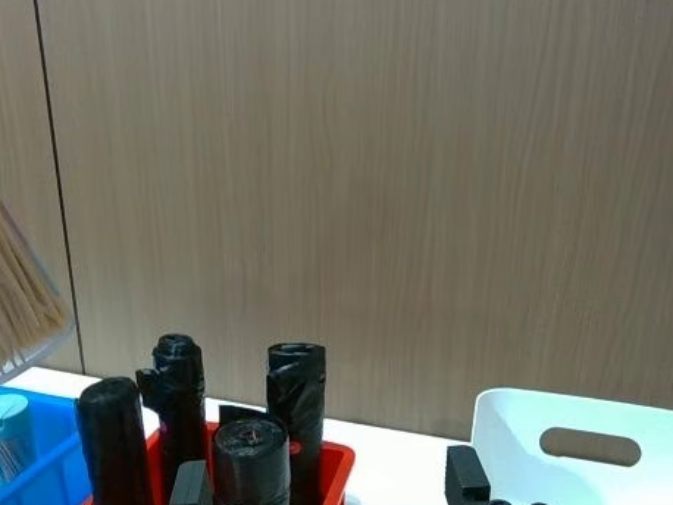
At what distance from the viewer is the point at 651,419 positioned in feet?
1.461

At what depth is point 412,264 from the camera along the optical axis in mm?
572

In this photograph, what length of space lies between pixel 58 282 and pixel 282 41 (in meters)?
0.401

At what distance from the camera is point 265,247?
613 mm

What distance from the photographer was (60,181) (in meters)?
0.662

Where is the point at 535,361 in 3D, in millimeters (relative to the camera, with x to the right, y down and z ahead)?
(192, 106, 559)

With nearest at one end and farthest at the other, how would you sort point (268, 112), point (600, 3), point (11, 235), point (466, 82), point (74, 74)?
point (11, 235), point (600, 3), point (466, 82), point (268, 112), point (74, 74)

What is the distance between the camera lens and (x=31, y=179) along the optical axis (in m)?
0.672

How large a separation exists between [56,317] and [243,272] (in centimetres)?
44.6

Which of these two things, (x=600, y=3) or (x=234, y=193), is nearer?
(x=600, y=3)

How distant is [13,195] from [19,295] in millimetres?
594

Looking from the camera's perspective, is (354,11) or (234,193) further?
(234,193)

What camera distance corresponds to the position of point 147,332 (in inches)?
26.80

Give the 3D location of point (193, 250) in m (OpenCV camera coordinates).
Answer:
(-0.159, -0.002, 0.638)

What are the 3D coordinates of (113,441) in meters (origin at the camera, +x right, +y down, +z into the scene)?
(-0.143, 0.121, 0.358)

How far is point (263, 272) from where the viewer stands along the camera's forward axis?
2.037ft

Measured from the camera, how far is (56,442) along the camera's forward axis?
0.528m

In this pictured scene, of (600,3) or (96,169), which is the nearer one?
(600,3)

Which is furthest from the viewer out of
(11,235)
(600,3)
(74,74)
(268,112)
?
(74,74)

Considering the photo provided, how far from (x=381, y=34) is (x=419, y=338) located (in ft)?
0.957

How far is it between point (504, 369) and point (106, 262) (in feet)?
1.510

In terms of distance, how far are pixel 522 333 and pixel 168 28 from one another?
1.511ft

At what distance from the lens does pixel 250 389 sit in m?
0.665
